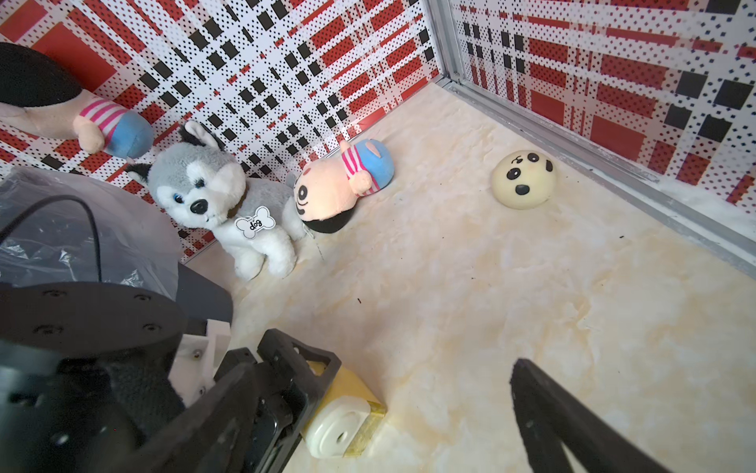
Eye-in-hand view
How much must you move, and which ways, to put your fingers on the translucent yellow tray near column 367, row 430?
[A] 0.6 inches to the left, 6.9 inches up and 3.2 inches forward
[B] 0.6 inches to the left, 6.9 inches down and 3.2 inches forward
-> B
